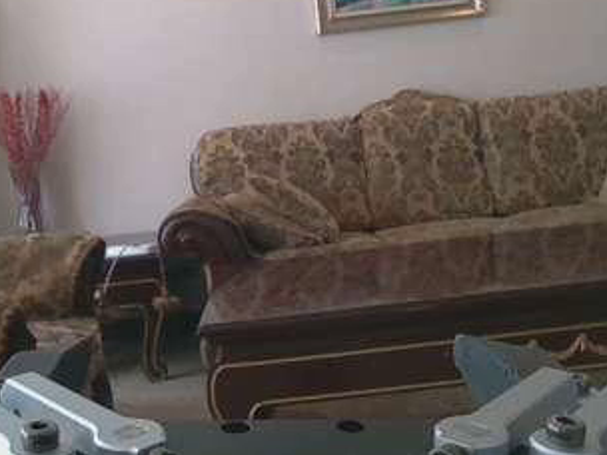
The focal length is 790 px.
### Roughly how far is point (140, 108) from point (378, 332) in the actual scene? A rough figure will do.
2.3 meters.

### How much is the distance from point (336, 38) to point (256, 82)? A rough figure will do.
0.4 meters.

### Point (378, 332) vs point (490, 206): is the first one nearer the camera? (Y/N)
Y.

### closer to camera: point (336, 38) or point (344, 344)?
Point (344, 344).

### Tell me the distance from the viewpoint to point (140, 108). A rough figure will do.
3.6 meters.

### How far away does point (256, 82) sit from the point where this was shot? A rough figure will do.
3.7 meters.

